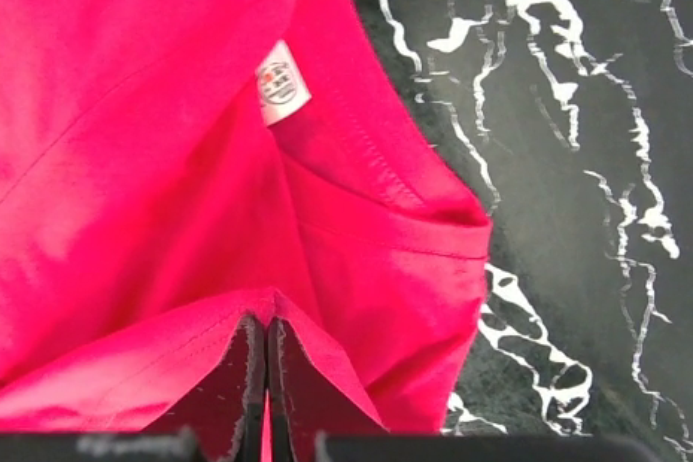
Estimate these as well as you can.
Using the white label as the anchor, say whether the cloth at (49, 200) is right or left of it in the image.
Left
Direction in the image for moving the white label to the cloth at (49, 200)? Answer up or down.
Down
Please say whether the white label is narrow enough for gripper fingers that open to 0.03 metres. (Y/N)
Y
